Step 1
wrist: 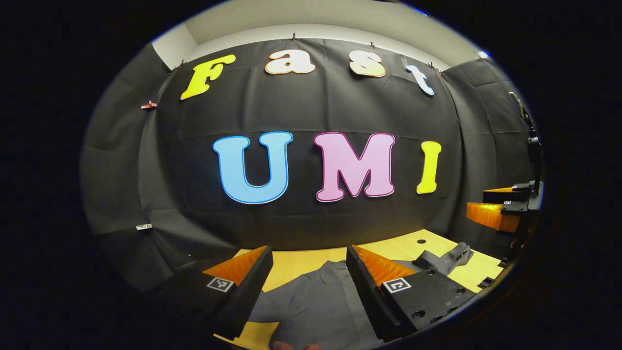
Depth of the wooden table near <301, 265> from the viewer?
59.5 centimeters
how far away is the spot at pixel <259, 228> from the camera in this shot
66.7 centimeters
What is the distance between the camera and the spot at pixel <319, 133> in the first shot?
59.4 centimeters
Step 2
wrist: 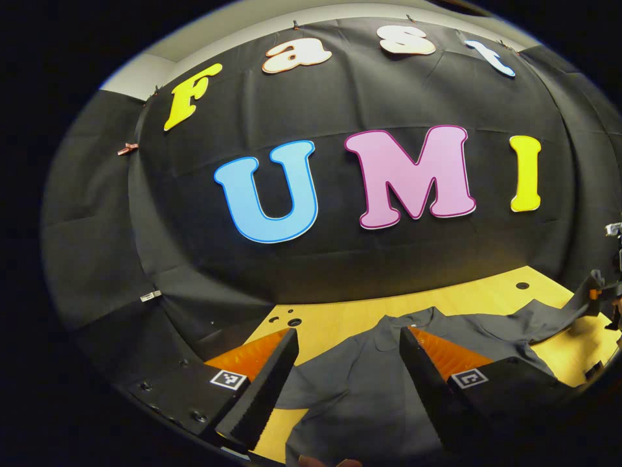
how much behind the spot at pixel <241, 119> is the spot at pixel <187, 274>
20.2 centimeters
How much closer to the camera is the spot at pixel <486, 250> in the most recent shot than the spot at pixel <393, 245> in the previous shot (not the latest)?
13.2 centimeters
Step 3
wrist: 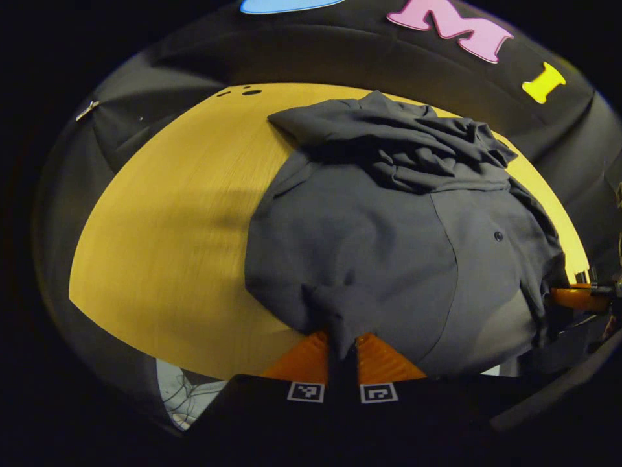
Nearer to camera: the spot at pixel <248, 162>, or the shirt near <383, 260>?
The shirt near <383, 260>
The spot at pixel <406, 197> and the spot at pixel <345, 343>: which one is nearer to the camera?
The spot at pixel <345, 343>
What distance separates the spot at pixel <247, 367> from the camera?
11.7 centimeters
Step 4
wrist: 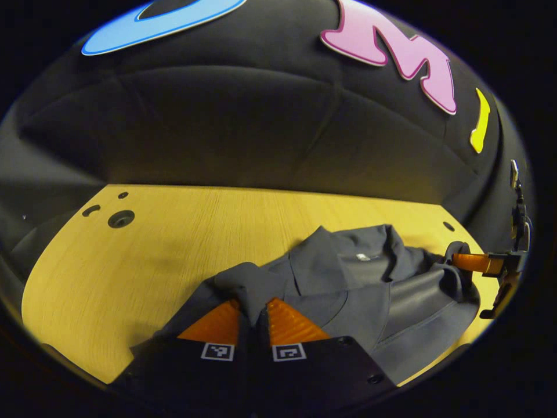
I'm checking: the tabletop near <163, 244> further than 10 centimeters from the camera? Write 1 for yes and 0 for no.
1
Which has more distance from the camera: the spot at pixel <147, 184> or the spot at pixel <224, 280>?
The spot at pixel <147, 184>
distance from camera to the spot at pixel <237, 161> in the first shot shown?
57.4 centimeters
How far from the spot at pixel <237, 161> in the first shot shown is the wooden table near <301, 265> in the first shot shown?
57.7 centimeters
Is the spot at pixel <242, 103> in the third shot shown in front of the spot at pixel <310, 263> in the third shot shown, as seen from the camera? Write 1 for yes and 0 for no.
0
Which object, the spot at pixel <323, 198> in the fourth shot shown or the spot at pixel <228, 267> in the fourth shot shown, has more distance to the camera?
The spot at pixel <323, 198> in the fourth shot shown
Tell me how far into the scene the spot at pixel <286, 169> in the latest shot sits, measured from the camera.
34.5 centimeters
